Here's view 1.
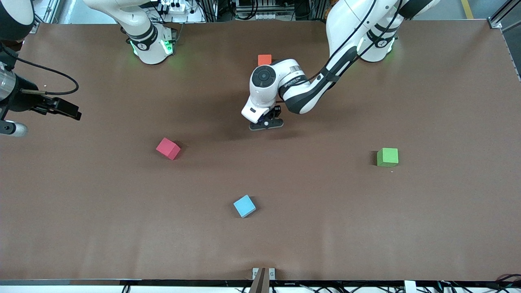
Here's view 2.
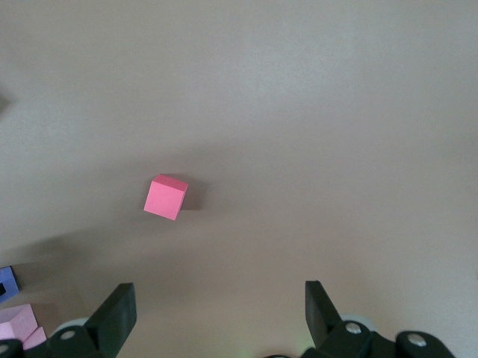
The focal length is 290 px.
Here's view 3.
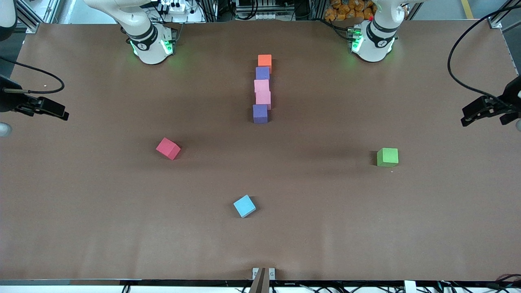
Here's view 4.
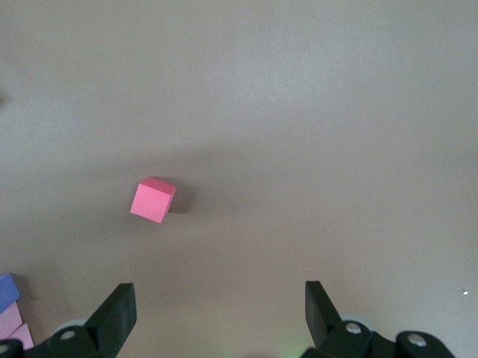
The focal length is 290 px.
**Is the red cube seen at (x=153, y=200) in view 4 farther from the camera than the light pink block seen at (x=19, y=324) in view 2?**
No.

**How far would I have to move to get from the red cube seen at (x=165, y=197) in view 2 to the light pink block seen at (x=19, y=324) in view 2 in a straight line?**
About 43.1 cm.

